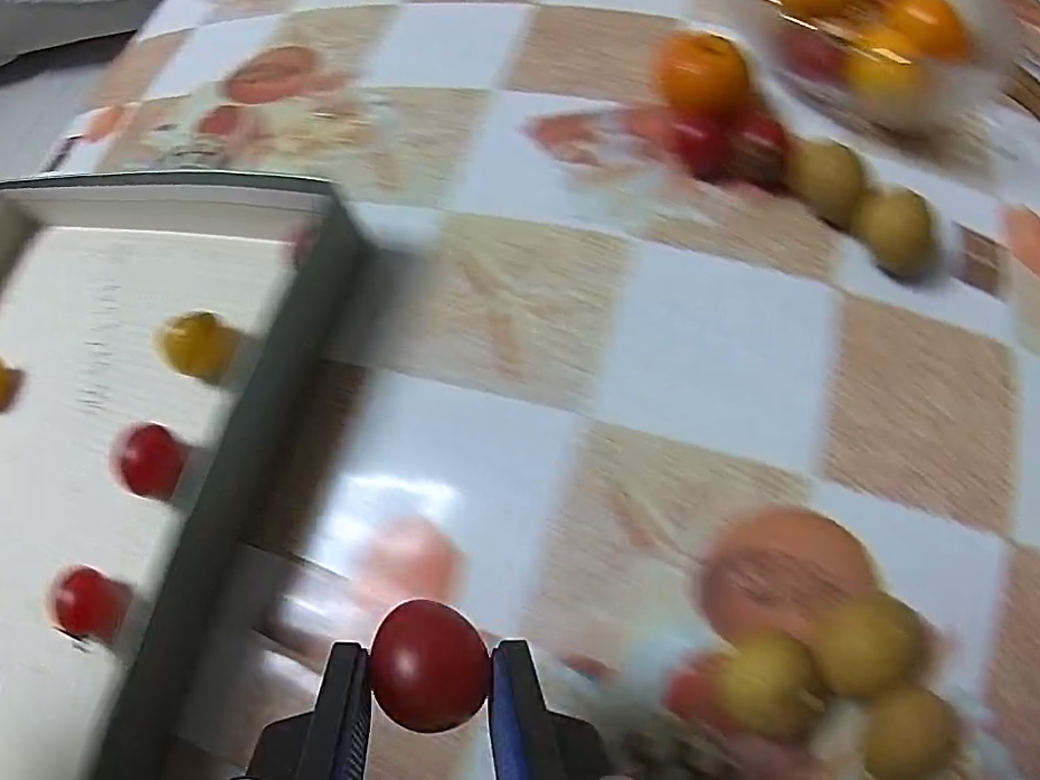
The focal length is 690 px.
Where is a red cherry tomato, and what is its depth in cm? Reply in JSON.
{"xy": [426, 659], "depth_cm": 11.5}
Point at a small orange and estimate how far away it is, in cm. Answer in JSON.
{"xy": [699, 68], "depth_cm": 18.2}
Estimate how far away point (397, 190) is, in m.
0.232
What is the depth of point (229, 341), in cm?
22.7
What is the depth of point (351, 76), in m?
0.260
